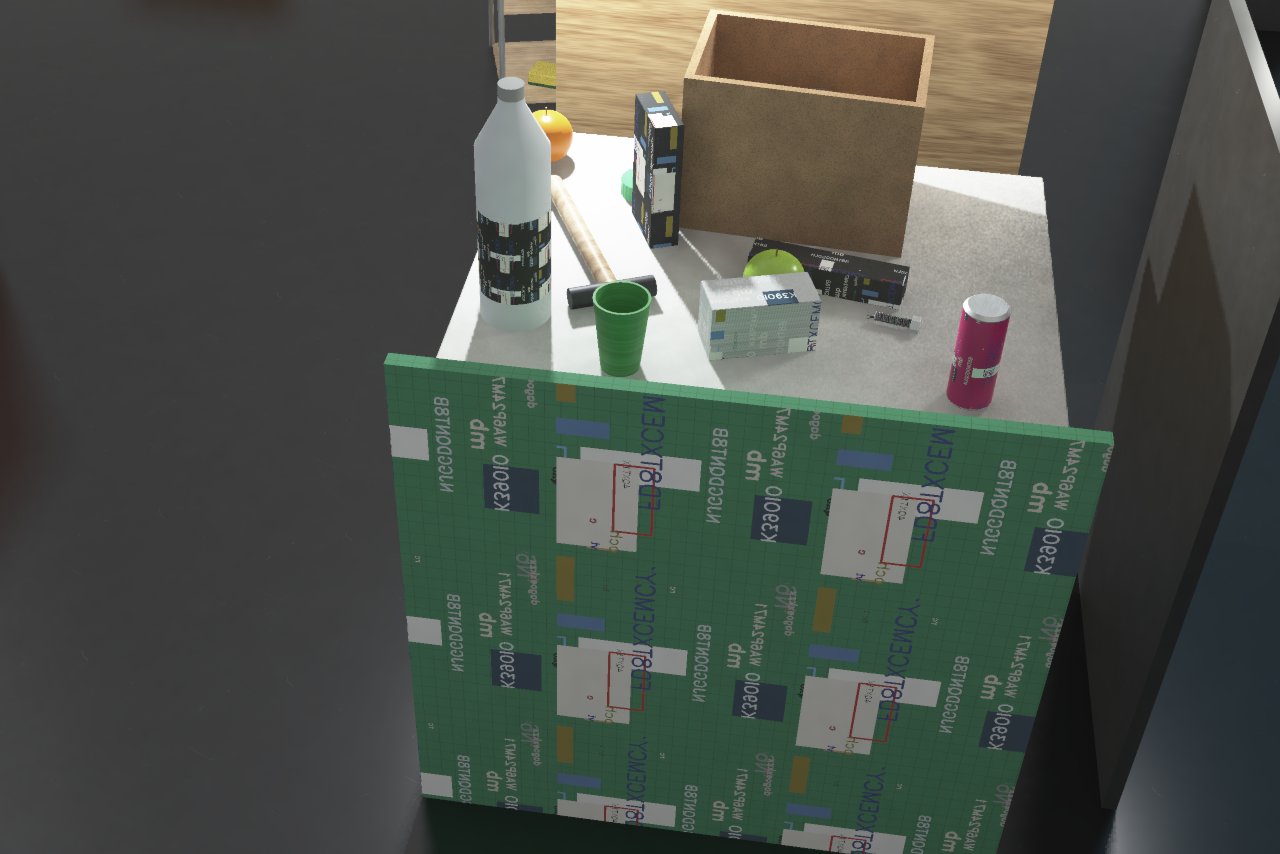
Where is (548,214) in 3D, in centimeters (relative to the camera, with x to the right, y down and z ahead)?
(-10.7, -24.9, 188.6)

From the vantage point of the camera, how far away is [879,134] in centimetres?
200.3

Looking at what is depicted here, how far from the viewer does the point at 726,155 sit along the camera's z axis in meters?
2.065

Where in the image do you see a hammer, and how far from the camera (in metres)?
(587, 250), 2.057 metres

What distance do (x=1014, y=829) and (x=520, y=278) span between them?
1.004 metres

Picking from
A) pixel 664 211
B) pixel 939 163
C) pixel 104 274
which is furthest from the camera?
pixel 104 274

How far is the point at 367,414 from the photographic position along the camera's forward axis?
2.804 meters

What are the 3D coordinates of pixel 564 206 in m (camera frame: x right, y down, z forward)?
(-0.100, -0.292, 2.135)

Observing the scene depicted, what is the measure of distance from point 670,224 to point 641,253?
53 millimetres

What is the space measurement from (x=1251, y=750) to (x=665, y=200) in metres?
1.148

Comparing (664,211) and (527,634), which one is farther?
(664,211)

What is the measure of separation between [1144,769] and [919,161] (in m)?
1.022

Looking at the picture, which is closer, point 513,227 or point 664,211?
point 513,227

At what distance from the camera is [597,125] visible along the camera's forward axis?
2.677 m

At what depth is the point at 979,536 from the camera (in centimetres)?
175.0

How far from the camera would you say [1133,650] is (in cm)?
212.4

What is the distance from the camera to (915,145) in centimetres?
200.2

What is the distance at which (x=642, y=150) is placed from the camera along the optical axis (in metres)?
2.066
